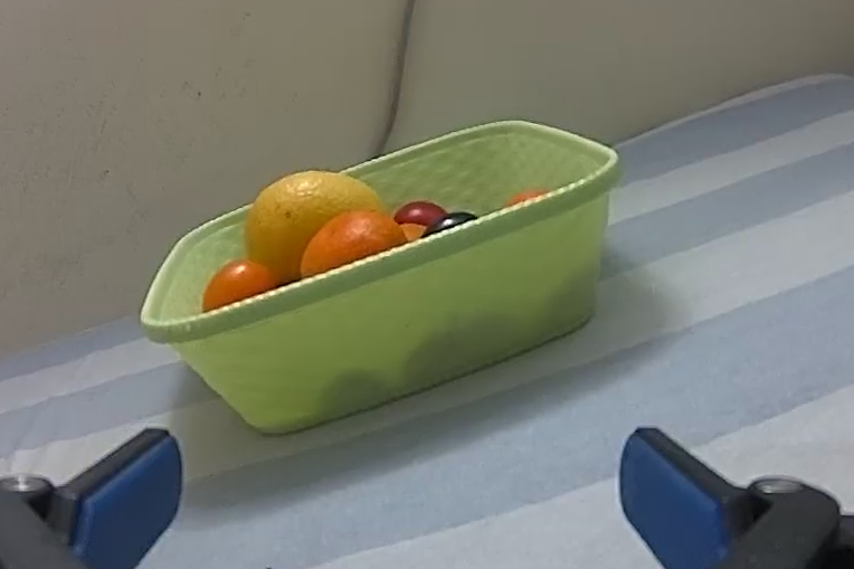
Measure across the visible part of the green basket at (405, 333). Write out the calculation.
Actual span ≈ 14.6 cm
Edges: (181, 354), (608, 196)
Span in pixels = √((608 − 181)² + (354 − 196)²) = 455 px
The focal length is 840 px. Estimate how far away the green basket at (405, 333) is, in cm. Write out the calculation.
Distance = focal length × actual span ÷ span in pixels = 840 × 14.6 ÷ 455 = 27.0 cm
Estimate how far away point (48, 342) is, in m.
0.51
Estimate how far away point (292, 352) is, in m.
0.26
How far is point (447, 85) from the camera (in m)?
0.50
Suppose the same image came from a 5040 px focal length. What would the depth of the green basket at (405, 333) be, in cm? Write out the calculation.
Distance = focal length × actual span ÷ span in pixels = 5040 × 14.6 ÷ 455 = 161.7 cm
